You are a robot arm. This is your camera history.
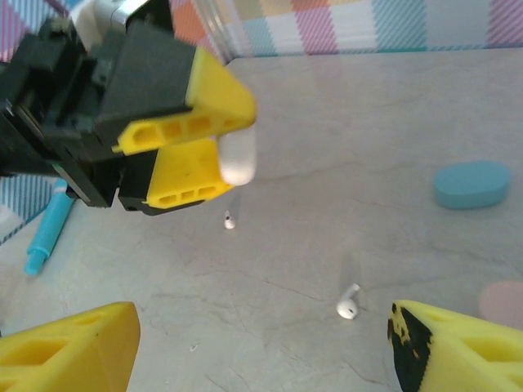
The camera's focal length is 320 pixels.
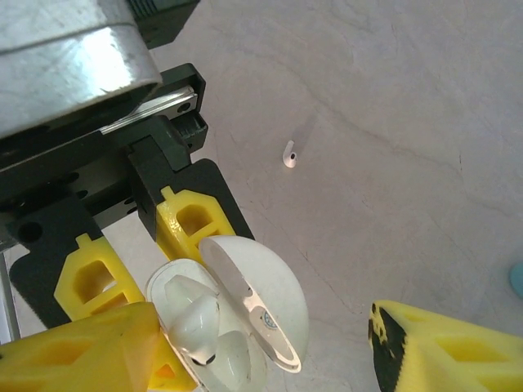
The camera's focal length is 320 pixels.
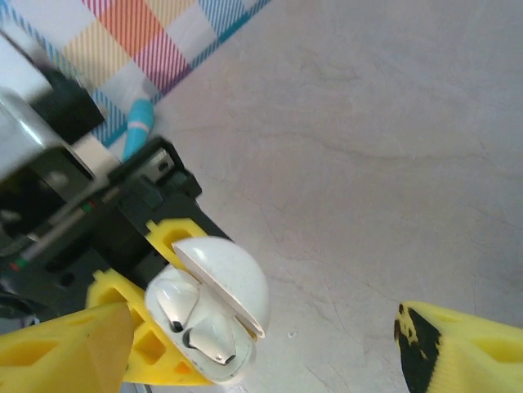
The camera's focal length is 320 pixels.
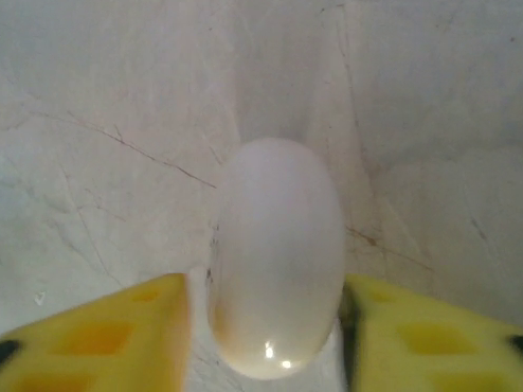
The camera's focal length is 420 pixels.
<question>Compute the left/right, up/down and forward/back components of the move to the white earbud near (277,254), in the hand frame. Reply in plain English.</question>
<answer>To get to the white earbud near (277,254): 0.3 centimeters to the right, 1.6 centimeters up and 0.4 centimeters back.</answer>
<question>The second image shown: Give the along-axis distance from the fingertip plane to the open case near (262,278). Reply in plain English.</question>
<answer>That'd be 0.5 centimeters.</answer>
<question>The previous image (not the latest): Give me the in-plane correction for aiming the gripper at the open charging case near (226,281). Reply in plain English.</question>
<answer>The offset is 1.2 centimeters to the left and 0.0 centimeters up.</answer>
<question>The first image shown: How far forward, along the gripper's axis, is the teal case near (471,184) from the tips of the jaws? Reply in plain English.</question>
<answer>18.8 centimeters forward.</answer>
